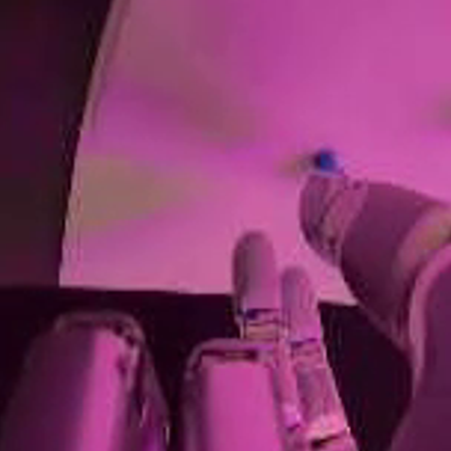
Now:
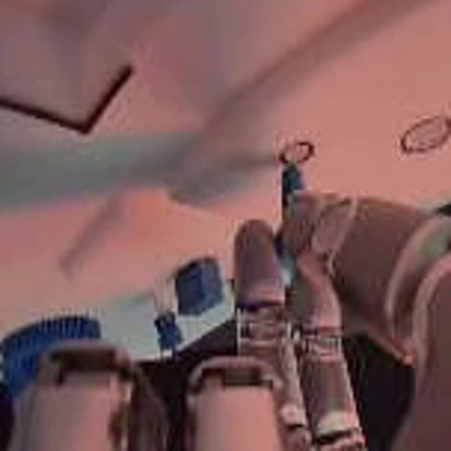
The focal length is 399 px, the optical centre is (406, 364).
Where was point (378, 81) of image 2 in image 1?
out of view
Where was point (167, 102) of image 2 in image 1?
out of view
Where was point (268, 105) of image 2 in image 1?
out of view
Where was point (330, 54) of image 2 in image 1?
out of view
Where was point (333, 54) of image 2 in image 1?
out of view
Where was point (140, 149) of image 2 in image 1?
out of view
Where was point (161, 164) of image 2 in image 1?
out of view
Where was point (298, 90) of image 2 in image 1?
out of view
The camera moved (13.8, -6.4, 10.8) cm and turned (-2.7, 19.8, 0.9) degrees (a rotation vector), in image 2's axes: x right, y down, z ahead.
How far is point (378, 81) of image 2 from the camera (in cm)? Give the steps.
Match in image 1: out of view, so can't triangulate
Depth by eye ≈ 11.2 cm
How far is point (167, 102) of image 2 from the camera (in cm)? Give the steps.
Match in image 1: out of view, so can't triangulate
Depth by eye ≈ 8.7 cm
